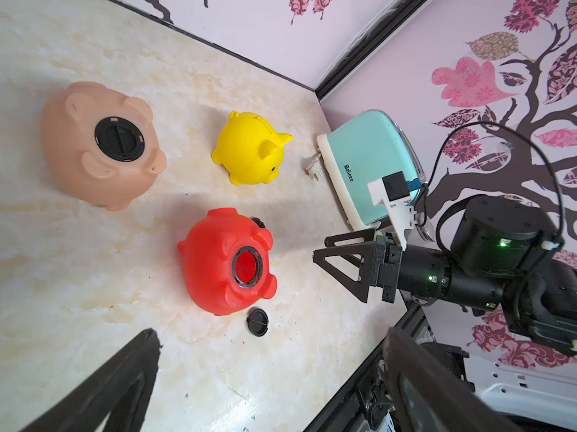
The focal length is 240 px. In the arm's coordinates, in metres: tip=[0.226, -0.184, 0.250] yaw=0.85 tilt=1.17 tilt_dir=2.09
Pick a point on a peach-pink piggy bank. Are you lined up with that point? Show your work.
Peach-pink piggy bank: pixel (104, 155)
Going straight down, the gripper lands at: (130, 365)
Error right in the picture ≈ -0.088 m
Error up in the picture ≈ 0.153 m
Picture right, in the arm's axes = (cos(yaw), sin(yaw)) = (cos(0.85), sin(0.85)) = (0.660, 0.751)
Picture up, in the arm's axes = (-sin(yaw), cos(yaw)) = (-0.751, 0.660)
Move = error right × picture right + error up × picture up = -0.088 × (0.660, 0.751) + 0.153 × (-0.751, 0.660) = (-0.173, 0.035) m
Target = tip + move = (0.226, -0.184) + (-0.173, 0.035) = (0.053, -0.149) m
Length of the move = √((-0.173)² + 0.035²) = 0.177 m
Lined up (within 0.02 m)? 0.177 ≥ 0.02, so no
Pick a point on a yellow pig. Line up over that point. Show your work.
Yellow pig: pixel (248, 152)
Going straight down, the gripper lands at: (130, 365)
Error right in the picture ≈ 0.076 m
Error up in the picture ≈ 0.269 m
Picture right, in the arm's axes = (cos(yaw), sin(yaw)) = (cos(0.85), sin(0.85)) = (0.660, 0.751)
Picture up, in the arm's axes = (-sin(yaw), cos(yaw)) = (-0.751, 0.660)
Move = error right × picture right + error up × picture up = 0.076 × (0.660, 0.751) + 0.269 × (-0.751, 0.660) = (-0.152, 0.235) m
Target = tip + move = (0.226, -0.184) + (-0.152, 0.235) = (0.074, 0.051) m
Length of the move = √((-0.152)² + 0.235²) = 0.280 m
Lined up before moving (within 0.02 m)? 0.280 ≥ 0.02, so no
